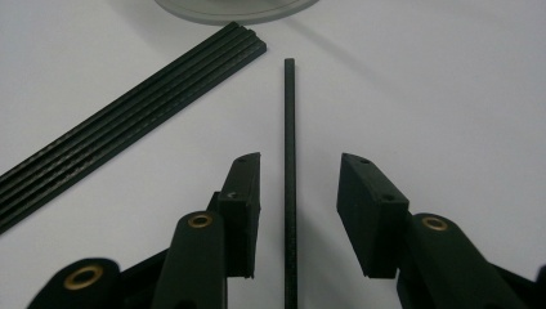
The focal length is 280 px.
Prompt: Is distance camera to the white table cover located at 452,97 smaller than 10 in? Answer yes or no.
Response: Yes

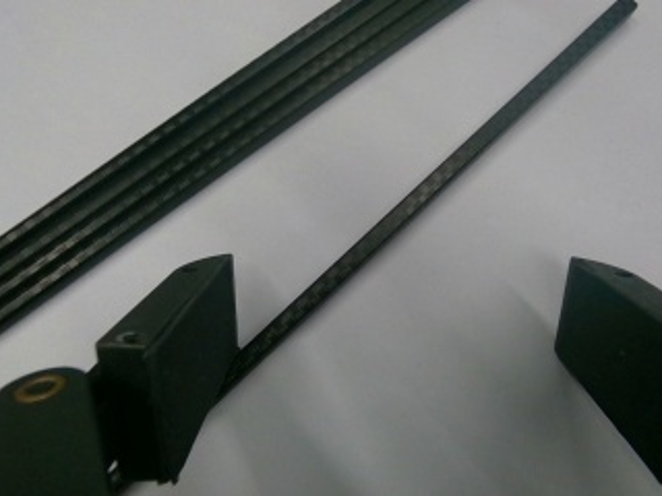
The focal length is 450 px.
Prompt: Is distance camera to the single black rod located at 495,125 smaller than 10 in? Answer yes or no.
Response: Yes

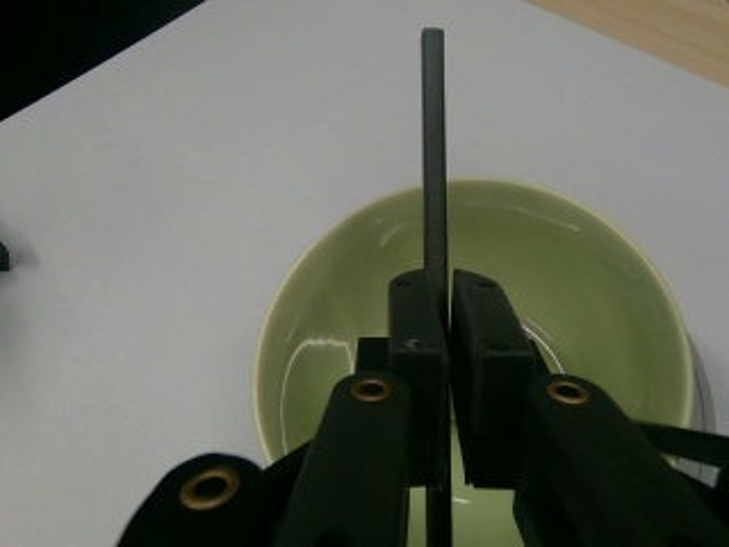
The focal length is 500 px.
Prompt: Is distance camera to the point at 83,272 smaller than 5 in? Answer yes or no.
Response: No

